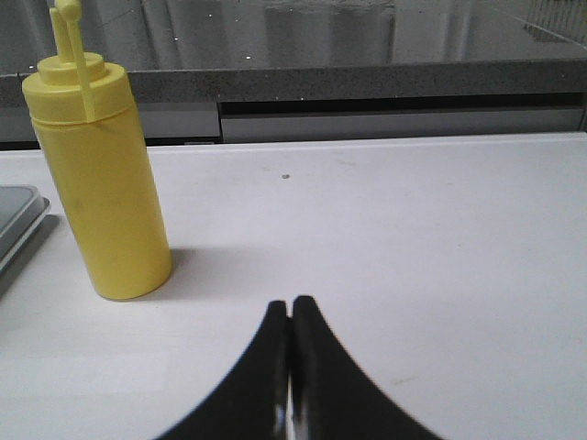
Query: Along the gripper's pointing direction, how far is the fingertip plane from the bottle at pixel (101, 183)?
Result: ~177 mm.
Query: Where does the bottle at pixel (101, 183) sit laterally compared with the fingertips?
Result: Left 125 mm.
